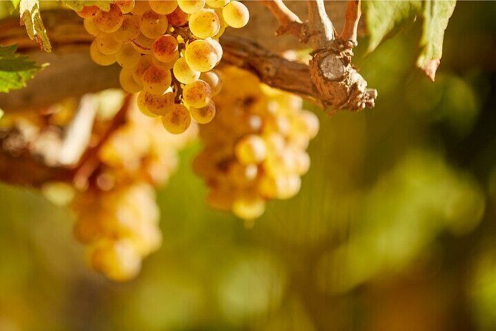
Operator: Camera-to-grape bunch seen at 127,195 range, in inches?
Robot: The camera is 24.5 in from the grape bunch seen at 127,195.
